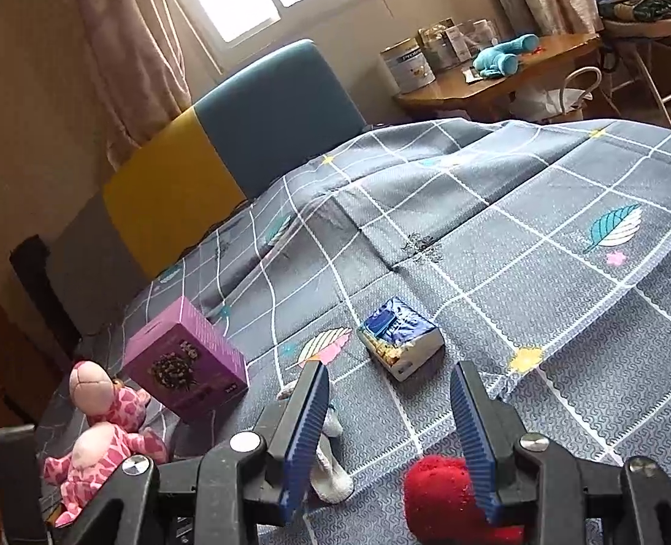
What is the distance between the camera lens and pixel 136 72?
2.895ft

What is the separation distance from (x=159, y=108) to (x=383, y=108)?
2.459ft

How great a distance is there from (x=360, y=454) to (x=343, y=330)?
15.6 centimetres

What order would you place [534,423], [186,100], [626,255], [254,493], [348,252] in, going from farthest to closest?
[186,100] > [348,252] > [626,255] > [534,423] > [254,493]

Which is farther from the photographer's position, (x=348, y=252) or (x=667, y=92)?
(x=667, y=92)

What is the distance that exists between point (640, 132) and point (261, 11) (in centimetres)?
125.1

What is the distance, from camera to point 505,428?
78 millimetres

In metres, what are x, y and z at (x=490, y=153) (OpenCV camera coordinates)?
(0.226, -0.179, 0.507)

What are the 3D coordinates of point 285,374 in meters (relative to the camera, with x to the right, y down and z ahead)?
(-0.057, 0.112, 0.403)

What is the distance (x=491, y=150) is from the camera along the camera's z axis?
1.725 ft

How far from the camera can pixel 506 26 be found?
115.7cm

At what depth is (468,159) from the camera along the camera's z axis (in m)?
0.52

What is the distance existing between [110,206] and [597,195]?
3.781ft

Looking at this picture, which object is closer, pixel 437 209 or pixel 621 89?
pixel 437 209

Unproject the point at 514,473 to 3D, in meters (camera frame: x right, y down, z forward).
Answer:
(0.037, 0.044, 0.066)

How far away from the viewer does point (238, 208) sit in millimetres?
967

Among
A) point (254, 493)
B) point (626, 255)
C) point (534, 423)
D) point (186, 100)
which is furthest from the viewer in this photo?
point (186, 100)

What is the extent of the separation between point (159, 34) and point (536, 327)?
1183mm

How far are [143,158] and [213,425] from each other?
0.85 metres

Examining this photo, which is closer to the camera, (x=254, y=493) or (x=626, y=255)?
(x=254, y=493)

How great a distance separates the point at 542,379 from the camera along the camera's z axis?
225 millimetres

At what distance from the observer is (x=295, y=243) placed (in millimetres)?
603

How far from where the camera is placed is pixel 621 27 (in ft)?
2.93
